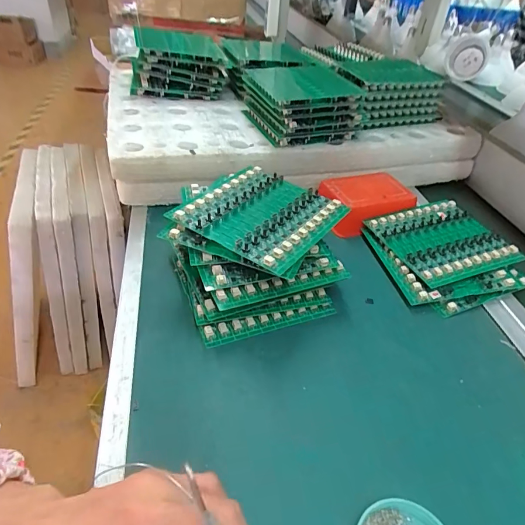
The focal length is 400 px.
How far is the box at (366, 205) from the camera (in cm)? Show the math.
Opposite edges: (332, 229), (417, 198)
Physical size ~ 12.6 cm
Size in pixels = sqrt((417 - 332)**2 + (229 - 198)**2) = 90 px
Distance = focal length * physical size / size in pixels = 400 * 12.6 / 90 = 56.0 cm
